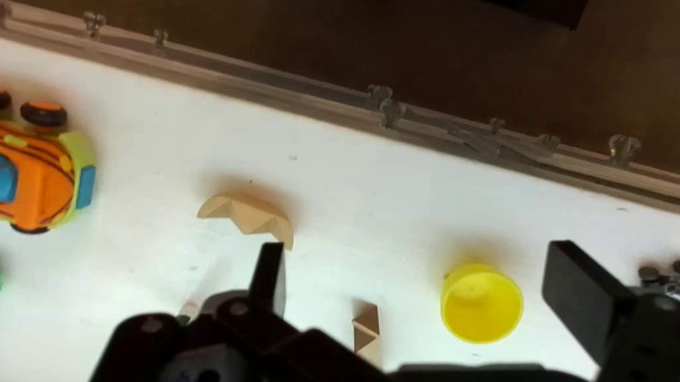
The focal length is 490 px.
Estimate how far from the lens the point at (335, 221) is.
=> 37.2 cm
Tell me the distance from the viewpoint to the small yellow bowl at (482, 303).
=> 36.3 cm
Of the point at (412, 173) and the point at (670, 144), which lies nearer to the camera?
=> the point at (412, 173)
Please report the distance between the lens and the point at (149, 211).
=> 37.3 cm
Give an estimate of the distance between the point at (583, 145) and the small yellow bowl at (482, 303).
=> 94.8 cm
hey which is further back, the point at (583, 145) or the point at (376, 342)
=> the point at (583, 145)
